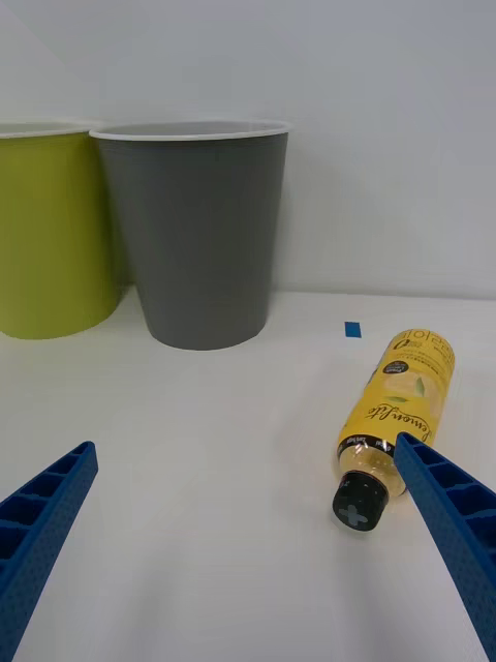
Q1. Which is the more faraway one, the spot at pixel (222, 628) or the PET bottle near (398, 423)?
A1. the PET bottle near (398, 423)

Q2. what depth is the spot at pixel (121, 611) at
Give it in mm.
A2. 237 mm

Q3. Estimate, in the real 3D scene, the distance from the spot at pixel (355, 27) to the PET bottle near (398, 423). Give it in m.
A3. 0.424 m

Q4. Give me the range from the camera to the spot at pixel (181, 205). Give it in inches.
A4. 14.6 in

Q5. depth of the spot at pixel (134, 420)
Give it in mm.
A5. 375 mm

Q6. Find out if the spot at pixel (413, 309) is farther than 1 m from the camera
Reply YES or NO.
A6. NO

